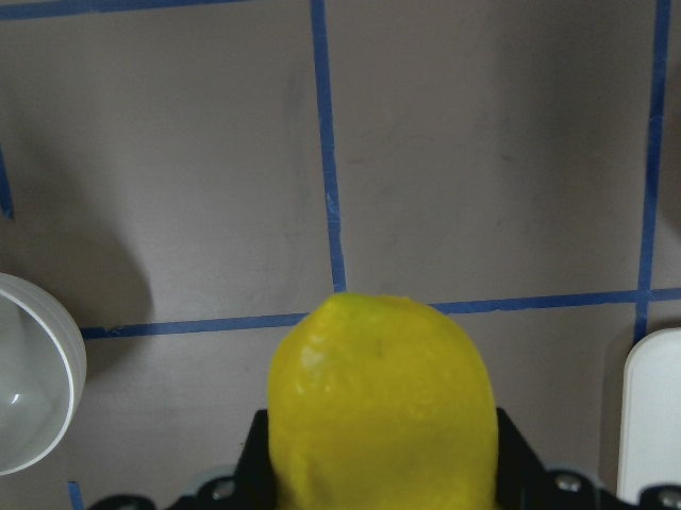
1. How far does the camera sit from the spot at 517,215?
0.374 metres.
2. Compute the depth difference, the spot at 231,44 minus the spot at 365,414.
0.233 metres.
3. How far into the scene is the spot at 372,385, counting from the camera?
0.112 metres.
4. the camera and the spot at 204,145 more than 0.8 metres apart? Answer yes or no.
No.
5. How far back from the lens is the spot at 321,58?
0.345 metres.
6. Compute the depth of the spot at 237,211 in camera coordinates.
0.372 metres.
7. how far the spot at 517,215 from the spot at 237,211
0.211 metres.
